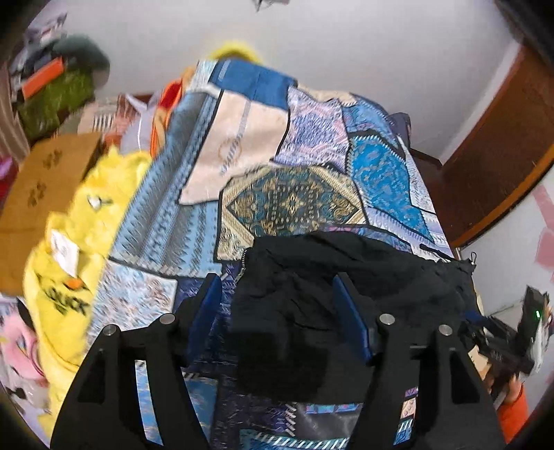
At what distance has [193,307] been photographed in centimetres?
8.1

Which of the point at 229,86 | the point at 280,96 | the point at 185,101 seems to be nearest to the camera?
the point at 185,101

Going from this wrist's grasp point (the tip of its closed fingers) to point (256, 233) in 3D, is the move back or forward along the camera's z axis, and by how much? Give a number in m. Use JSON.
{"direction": "forward", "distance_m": 0.193}

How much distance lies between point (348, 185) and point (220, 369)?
354 mm

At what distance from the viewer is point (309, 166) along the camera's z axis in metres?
0.370

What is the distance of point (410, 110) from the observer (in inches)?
48.85

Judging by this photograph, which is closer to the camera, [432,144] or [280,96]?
[280,96]

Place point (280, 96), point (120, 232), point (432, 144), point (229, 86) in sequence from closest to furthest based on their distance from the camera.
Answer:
point (120, 232), point (229, 86), point (280, 96), point (432, 144)

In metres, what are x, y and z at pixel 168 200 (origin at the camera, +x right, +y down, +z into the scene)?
(-0.201, -0.041, 0.353)

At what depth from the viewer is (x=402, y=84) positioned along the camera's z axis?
106.3cm

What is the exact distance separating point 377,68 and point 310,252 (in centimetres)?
140.4

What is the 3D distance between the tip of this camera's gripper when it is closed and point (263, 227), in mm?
195

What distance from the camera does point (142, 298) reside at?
24.2cm

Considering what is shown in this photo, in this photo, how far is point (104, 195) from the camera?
28.5 centimetres

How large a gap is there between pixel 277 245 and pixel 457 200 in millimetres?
2072

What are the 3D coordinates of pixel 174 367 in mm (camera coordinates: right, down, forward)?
(-33, 46, 50)

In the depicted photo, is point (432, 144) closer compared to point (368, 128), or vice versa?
point (368, 128)

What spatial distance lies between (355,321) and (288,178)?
29.0 centimetres

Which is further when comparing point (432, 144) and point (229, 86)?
point (432, 144)

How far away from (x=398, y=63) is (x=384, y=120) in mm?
907

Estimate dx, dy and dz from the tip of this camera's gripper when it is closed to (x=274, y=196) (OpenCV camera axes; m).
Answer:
(-0.006, -0.077, 0.204)

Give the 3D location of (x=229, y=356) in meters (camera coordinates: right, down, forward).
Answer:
(-0.064, 0.176, 0.237)

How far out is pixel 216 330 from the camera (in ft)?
0.808

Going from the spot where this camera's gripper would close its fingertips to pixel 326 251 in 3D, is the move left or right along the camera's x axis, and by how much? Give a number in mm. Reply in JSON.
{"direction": "right", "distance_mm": 60}

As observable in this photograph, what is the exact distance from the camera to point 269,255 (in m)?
0.250

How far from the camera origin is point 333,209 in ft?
1.047

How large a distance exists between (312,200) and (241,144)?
0.656ft
